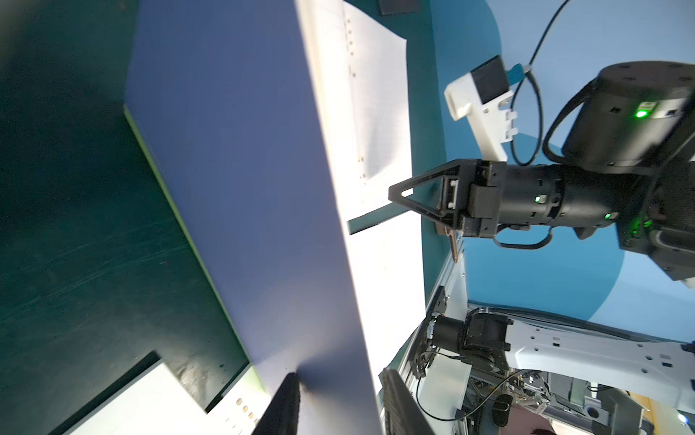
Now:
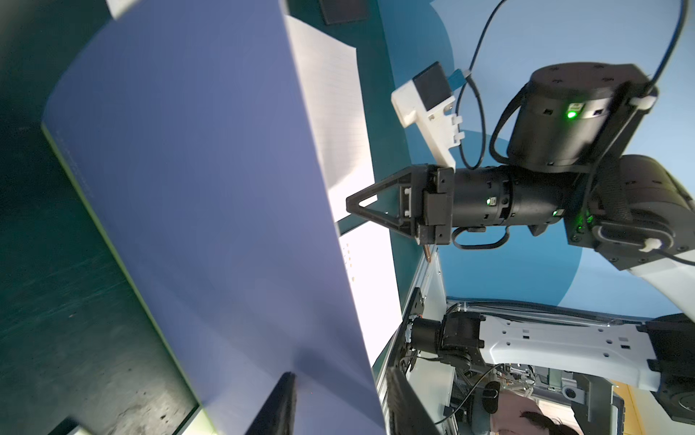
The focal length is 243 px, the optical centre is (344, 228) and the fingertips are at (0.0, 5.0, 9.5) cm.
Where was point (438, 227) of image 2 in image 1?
[484, 220]
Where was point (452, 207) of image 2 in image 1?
[501, 201]
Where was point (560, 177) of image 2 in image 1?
[619, 179]
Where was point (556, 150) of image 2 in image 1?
[619, 150]
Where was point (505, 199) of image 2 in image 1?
[555, 198]
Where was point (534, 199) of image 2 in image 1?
[586, 200]
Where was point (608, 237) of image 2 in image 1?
[666, 243]
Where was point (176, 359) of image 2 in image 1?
[230, 318]
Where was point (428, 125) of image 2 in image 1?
[482, 118]
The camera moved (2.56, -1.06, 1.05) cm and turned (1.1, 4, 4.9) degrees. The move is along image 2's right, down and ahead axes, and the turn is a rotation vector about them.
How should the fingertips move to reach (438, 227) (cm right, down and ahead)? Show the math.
Same point in image 1: (484, 220)
Lens distortion: small
Without the rotation = (484, 220) rotated by (-1.1, -4, -4.9) degrees = (461, 214)
Parallax in x = 461 - 438 = 23 px
Pixels from centre = 461 - 344 = 117 px
Depth = (focal length * move right - pixels from centre * move ahead) / parallax = (243 * 2.56 - 117 * 1.05) / 23 = (622.08 - 122.85) / 23 = 499.23 / 23 = 21.7 cm
Right of the camera = (x - centre x) * depth / focal length = (438 - 344) * 21.7 / 243 = 8.4 cm
Down from the camera = (y - centre y) * depth / focal length = (227 - 228) * 21.7 / 243 = -0.1 cm
Offset = (right, down, depth) - fingertips = (8.4, -0.1, 21.7) - (0.0, 5.0, 9.5) = (8.4, -5.1, 12.2) cm
Between the fingers? no
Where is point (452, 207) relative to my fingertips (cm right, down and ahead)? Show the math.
Same point in image 1: (501, 201)
Lens distortion: small
Without the rotation = (501, 201) rotated by (-1.1, -4, -4.9) degrees = (475, 195)
Parallax in x = 475 - 452 = 23 px
Pixels from centre = 475 - 344 = 131 px
Depth = (focal length * move right - pixels from centre * move ahead) / parallax = (243 * 2.56 - 131 * 1.05) / 23 = (622.08 - 137.55) / 23 = 484.53 / 23 = 21.1 cm
Right of the camera = (x - centre x) * depth / focal length = (452 - 344) * 21.1 / 243 = 9.4 cm
Down from the camera = (y - centre y) * depth / focal length = (207 - 228) * 21.1 / 243 = -1.8 cm
Offset = (right, down, depth) - fingertips = (9.4, -1.8, 21.1) - (0.0, 5.0, 9.5) = (9.4, -6.8, 11.6) cm
Between the fingers? no
